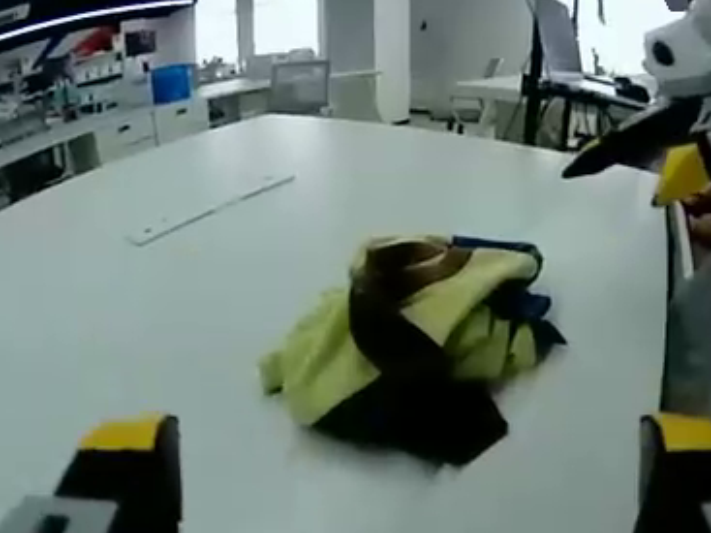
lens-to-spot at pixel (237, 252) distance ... 453 mm
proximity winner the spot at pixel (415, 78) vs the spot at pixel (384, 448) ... the spot at pixel (384, 448)
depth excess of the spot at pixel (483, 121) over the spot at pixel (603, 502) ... 2303 mm
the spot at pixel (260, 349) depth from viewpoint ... 312 mm
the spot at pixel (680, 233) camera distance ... 478 mm
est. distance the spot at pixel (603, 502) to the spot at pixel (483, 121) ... 2641 mm
